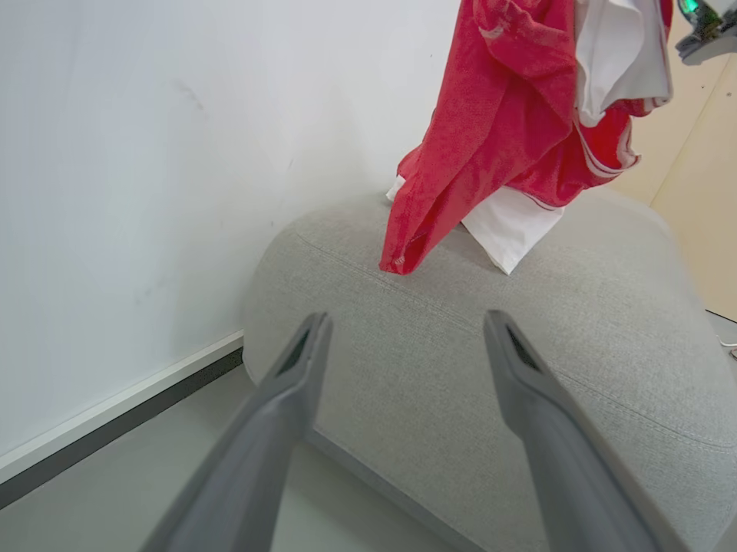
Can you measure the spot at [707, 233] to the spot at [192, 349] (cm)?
The 3D distance between the spot at [707, 233] and the spot at [192, 349] comes to 172.1 centimeters.

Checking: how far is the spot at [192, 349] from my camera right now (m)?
Looking through the camera, the spot at [192, 349] is about 0.581 meters away.

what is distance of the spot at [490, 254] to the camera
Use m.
From the viewpoint of this photo, the spot at [490, 254] is 0.403 meters away.

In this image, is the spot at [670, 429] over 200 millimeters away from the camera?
Yes

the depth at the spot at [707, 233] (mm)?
Seen from the camera, the spot at [707, 233] lies at a depth of 1288 millimeters.

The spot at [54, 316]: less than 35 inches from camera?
Yes

